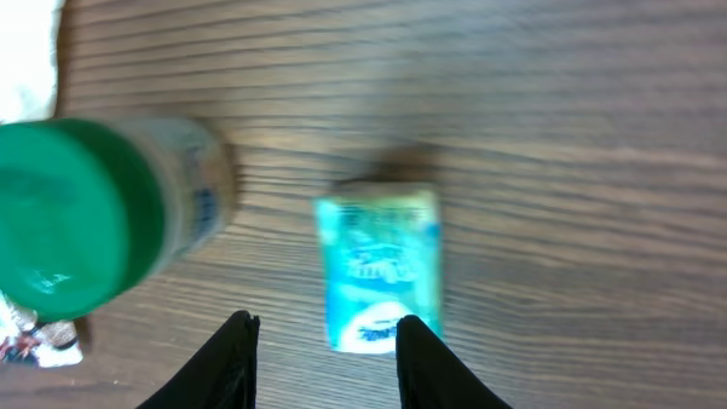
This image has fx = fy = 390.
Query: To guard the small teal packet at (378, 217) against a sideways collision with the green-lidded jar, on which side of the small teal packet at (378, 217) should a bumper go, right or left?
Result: left
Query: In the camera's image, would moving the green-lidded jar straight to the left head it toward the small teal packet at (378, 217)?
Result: no
